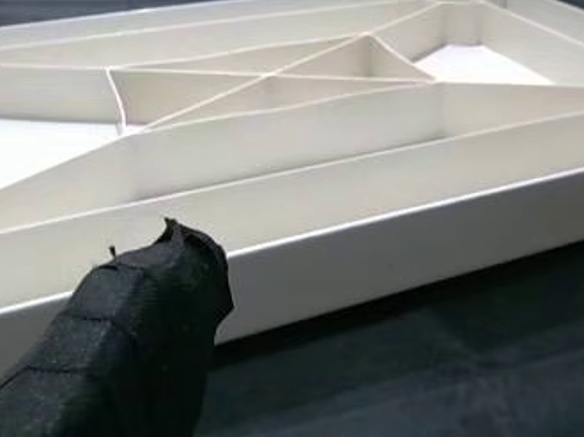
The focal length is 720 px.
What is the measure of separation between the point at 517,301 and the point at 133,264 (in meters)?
0.200

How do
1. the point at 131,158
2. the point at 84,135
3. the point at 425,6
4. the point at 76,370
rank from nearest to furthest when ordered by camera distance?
the point at 76,370 < the point at 131,158 < the point at 84,135 < the point at 425,6

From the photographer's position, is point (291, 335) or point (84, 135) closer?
point (291, 335)

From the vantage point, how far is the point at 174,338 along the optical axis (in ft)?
0.289

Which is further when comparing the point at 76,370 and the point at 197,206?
the point at 197,206

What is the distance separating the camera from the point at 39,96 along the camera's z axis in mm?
422

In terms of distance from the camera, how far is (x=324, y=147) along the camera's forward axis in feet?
1.106

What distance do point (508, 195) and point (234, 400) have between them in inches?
4.53

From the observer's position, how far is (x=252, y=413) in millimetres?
228

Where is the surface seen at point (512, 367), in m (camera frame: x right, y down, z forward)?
(0.072, 0.049, 0.234)

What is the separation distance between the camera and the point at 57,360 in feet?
0.242

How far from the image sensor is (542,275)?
0.271 m

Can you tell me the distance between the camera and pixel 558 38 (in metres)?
0.448

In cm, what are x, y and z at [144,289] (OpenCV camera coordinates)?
(-1.6, 0.8, 8.4)

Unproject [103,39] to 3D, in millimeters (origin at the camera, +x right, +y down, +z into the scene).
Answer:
(-119, -115, 481)

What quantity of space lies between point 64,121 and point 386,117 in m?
0.184

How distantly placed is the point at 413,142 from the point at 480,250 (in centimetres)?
10.3

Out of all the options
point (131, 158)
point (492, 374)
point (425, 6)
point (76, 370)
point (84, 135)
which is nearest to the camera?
point (76, 370)

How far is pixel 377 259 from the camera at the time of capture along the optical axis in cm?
24.8

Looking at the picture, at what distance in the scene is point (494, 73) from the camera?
0.463 m

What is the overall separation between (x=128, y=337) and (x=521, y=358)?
7.38 inches

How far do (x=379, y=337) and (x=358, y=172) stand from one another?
62 millimetres

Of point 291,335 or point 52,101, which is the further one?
point 52,101
